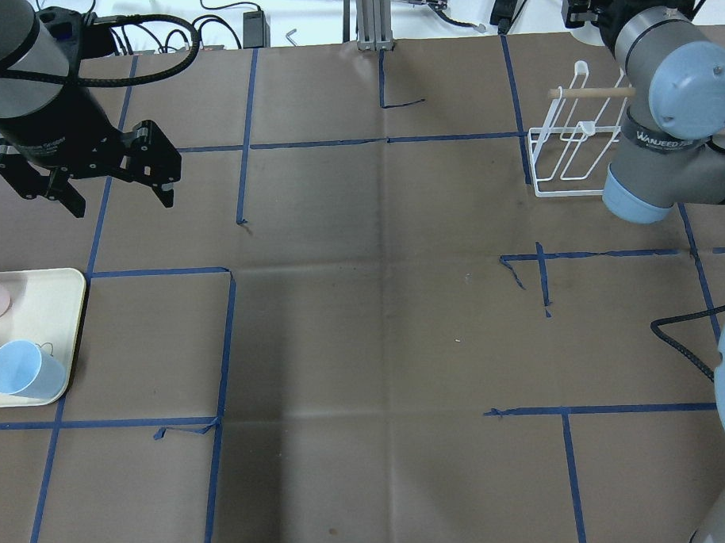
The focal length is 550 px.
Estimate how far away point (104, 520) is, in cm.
74.8
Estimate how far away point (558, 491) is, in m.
0.736
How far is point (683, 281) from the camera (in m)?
0.841
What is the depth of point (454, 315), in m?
0.841
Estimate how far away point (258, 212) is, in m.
0.937
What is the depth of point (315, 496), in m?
0.744
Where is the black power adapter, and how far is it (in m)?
(255, 28), 1.210 m
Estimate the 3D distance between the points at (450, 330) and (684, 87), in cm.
45.8
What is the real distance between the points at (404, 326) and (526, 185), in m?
0.324
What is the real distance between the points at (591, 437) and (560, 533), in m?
0.134
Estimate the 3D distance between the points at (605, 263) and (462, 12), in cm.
67.6
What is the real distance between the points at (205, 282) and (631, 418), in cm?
66.7
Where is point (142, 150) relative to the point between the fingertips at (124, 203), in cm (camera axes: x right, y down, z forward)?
5.5, -3.5, -8.8
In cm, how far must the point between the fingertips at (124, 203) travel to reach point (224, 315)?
32.5
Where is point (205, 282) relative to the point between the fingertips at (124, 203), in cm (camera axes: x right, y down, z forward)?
-1.4, 8.8, 32.0
